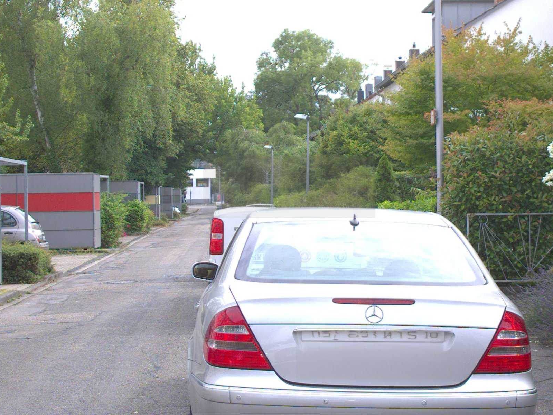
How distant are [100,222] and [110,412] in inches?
1060

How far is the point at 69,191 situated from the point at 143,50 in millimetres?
14690

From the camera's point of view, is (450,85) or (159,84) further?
(159,84)

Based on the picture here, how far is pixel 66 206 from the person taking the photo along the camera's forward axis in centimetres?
3494

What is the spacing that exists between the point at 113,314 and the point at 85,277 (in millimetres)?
8849

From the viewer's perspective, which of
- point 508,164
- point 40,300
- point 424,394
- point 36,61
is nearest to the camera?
point 424,394

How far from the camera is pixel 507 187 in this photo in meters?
15.0

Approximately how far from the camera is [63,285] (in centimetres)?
2202

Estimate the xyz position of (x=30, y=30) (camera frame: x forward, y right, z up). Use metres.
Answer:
(49.82, -10.36, 7.41)

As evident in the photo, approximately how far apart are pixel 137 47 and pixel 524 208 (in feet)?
115

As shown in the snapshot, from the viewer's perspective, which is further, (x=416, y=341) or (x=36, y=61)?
(x=36, y=61)

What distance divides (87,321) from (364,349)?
977cm

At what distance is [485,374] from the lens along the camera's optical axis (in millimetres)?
5196

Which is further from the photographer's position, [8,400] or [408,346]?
[8,400]

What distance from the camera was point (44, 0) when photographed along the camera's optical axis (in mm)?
49011

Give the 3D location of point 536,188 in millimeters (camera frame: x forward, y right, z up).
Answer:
(15076, 3312, 241)

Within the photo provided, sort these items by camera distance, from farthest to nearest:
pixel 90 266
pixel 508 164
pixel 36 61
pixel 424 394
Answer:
pixel 36 61, pixel 90 266, pixel 508 164, pixel 424 394

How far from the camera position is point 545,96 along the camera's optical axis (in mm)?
19037

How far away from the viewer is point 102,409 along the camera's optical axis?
853cm

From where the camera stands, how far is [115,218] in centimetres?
3819

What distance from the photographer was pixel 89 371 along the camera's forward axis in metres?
10.4

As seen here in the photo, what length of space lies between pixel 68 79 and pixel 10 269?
29468 mm

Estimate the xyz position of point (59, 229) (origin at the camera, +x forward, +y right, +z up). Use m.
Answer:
(34.84, -6.39, -0.65)
